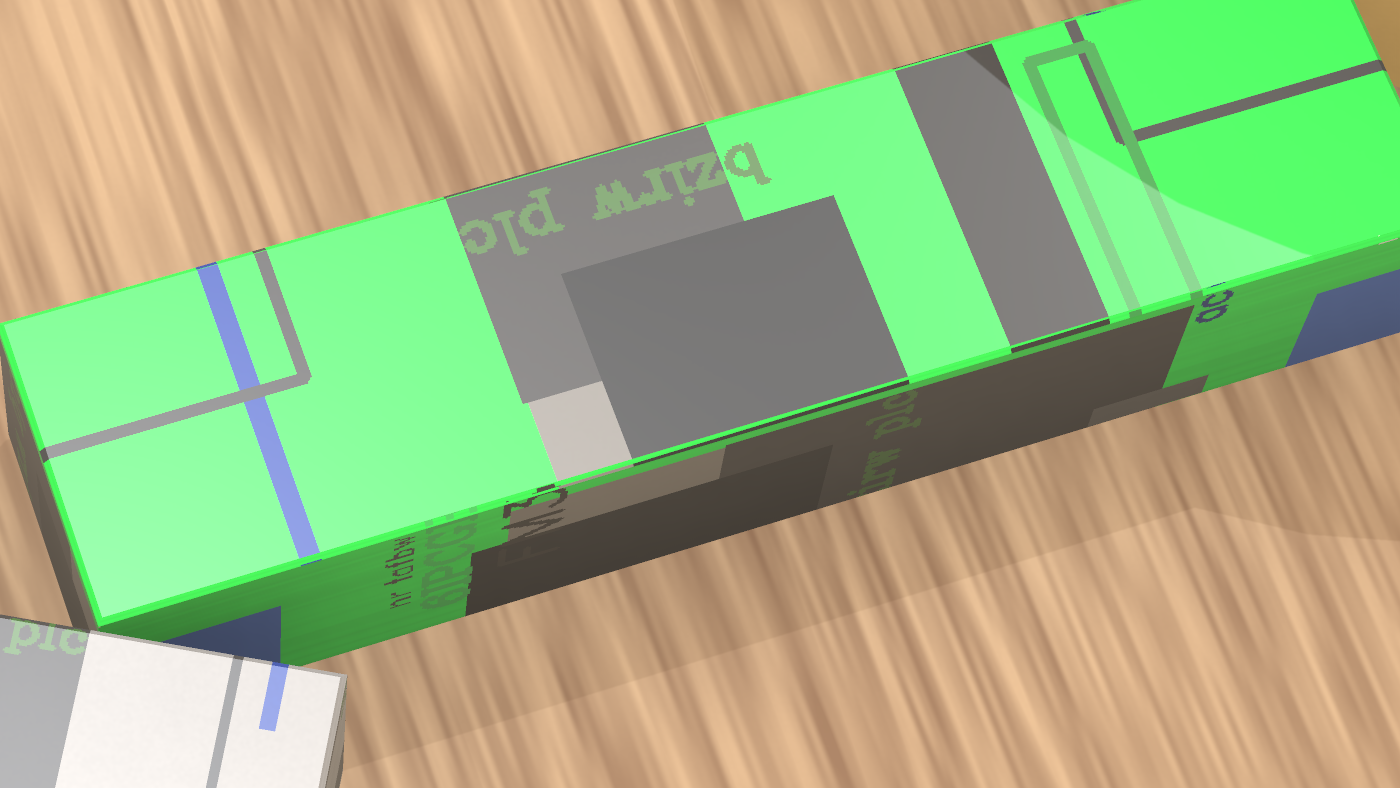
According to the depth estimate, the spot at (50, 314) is 681 mm from the camera.
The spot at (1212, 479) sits 727 mm from the camera.
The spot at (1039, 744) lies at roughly 708 mm from the camera.
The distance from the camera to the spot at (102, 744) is 657 mm.
